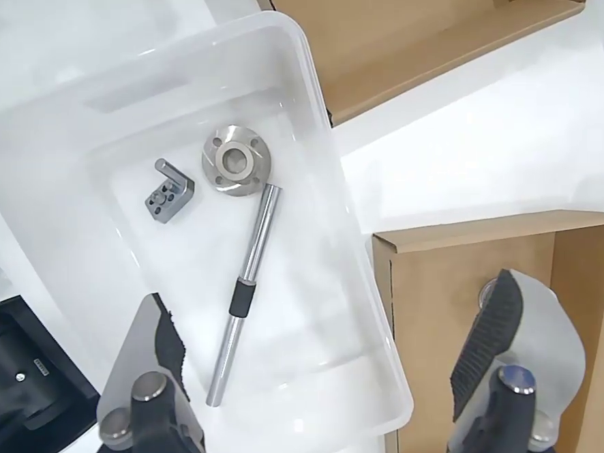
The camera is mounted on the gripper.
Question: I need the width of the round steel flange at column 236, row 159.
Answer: 5.7 centimeters

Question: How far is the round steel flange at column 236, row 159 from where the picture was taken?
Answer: 27.9 centimeters

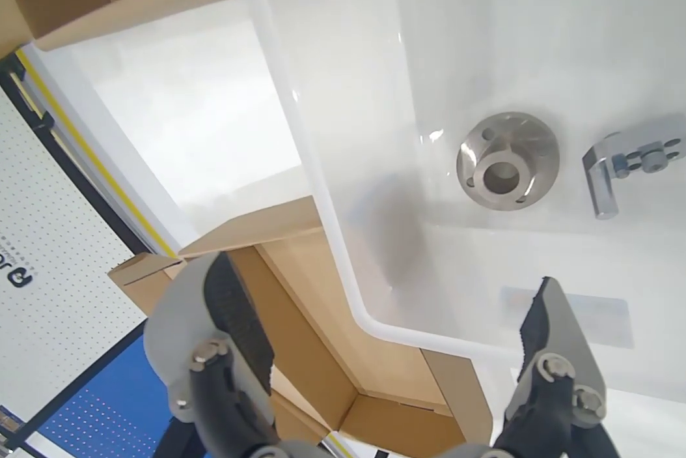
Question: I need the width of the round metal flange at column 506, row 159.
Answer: 5.3 centimeters

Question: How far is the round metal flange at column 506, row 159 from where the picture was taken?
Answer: 16.4 centimeters

